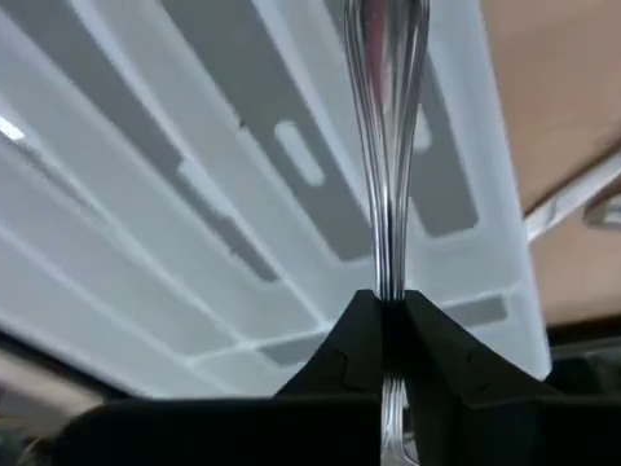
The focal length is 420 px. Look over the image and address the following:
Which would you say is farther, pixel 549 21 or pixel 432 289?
pixel 432 289

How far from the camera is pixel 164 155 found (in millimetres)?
223

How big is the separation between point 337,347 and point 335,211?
0.17m

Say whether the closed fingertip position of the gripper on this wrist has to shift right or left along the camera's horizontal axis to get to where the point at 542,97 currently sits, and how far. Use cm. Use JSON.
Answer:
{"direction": "right", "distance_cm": 8.8}

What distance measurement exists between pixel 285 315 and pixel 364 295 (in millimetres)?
185

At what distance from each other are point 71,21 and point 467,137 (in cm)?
17.4

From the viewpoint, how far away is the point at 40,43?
0.606 ft

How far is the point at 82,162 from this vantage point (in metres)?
0.23

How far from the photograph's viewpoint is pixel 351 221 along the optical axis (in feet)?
0.82

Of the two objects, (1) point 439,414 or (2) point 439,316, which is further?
(2) point 439,316

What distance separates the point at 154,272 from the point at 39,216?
0.07 meters

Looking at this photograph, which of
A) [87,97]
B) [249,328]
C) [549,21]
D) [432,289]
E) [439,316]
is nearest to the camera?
[439,316]

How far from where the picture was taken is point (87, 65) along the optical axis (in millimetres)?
191

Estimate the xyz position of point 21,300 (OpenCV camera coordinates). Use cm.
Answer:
(-17.5, 4.1, 26.6)

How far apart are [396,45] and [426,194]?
0.416ft

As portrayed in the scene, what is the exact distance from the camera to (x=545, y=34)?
0.17 meters

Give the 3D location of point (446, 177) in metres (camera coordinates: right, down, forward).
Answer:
(0.067, -0.027, 0.202)

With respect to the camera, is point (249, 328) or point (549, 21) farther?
point (249, 328)

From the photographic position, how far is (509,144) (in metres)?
0.20

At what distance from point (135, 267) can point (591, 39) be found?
0.28 metres

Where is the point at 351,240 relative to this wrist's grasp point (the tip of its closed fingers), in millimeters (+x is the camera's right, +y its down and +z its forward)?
(7, -15, 152)

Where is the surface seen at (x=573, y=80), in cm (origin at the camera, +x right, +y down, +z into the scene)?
(11.8, -6.8, 17.8)

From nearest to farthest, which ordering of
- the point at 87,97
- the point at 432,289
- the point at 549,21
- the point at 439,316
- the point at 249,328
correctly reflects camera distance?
the point at 439,316 → the point at 549,21 → the point at 87,97 → the point at 432,289 → the point at 249,328

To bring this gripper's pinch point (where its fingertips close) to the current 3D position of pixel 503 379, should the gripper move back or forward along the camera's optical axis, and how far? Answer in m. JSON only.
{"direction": "back", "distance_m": 0.047}

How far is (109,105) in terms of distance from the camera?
204mm

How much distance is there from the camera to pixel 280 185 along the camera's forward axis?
0.759ft

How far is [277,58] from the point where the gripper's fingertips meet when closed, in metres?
0.12
